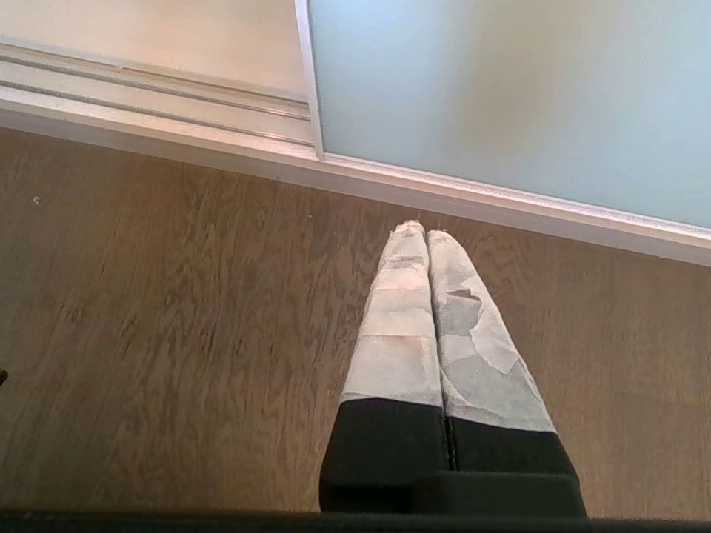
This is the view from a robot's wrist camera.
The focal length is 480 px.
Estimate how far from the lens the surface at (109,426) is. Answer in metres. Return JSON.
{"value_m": 0.646}
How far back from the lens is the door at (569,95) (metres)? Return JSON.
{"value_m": 0.460}
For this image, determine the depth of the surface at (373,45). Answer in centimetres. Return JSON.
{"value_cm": 45.7}
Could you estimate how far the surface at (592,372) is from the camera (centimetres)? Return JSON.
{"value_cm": 69.5}
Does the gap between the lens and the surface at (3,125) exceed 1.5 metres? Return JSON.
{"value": false}
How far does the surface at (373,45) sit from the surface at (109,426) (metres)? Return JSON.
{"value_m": 0.577}
